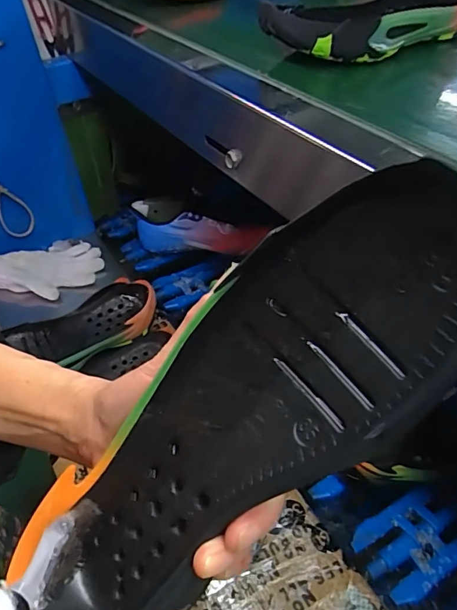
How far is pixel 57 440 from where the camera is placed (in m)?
0.258

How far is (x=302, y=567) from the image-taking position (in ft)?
1.523

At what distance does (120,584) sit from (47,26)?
83.3 cm

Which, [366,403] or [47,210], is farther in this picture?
[47,210]

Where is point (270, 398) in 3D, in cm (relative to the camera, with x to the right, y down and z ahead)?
(1.8, 4.0, 19.0)

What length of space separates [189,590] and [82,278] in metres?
0.713

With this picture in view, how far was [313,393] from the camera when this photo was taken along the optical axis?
0.180 m

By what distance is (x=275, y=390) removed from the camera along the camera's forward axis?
191 mm

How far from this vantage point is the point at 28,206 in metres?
0.843

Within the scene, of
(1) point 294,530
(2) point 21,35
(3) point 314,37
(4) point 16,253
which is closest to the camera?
(3) point 314,37

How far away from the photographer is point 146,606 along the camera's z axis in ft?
0.590

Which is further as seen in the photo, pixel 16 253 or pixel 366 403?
pixel 16 253

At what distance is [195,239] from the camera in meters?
0.894

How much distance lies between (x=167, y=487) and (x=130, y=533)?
0.108ft

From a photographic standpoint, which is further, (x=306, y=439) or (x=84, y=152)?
(x=84, y=152)

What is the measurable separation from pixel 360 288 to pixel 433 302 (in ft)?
0.099

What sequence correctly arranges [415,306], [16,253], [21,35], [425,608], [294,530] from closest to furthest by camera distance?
[415,306] → [294,530] → [425,608] → [21,35] → [16,253]

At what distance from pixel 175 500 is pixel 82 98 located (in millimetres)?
784

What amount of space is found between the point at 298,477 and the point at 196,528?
5.3 centimetres

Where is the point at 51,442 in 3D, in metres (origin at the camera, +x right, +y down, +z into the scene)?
(-0.105, 0.082, 0.261)

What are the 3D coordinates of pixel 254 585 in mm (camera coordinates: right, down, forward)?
(28, 296, 453)

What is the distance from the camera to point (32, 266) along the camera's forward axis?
2.760ft

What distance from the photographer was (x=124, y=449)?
22.3 centimetres
